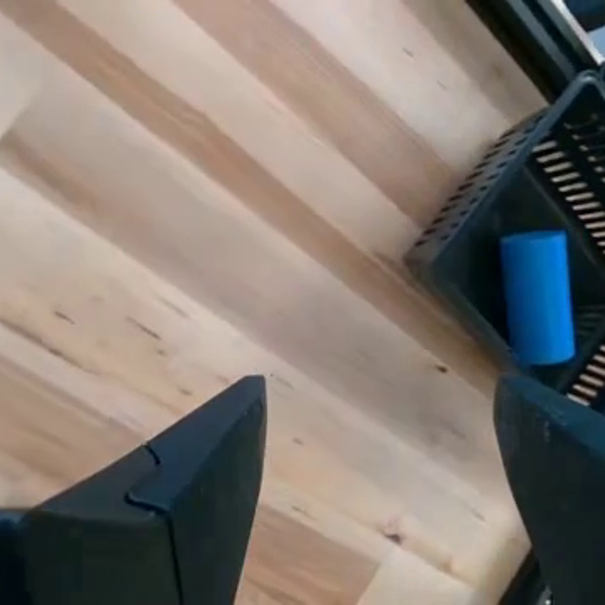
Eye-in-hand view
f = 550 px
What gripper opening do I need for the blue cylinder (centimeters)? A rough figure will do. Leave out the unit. 3
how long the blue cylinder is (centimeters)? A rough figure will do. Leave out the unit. 6
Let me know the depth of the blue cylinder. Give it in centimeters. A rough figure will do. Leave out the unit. 26
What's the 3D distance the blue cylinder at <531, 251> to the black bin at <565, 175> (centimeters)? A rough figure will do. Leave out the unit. 4
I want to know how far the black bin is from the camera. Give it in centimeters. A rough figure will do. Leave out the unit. 27
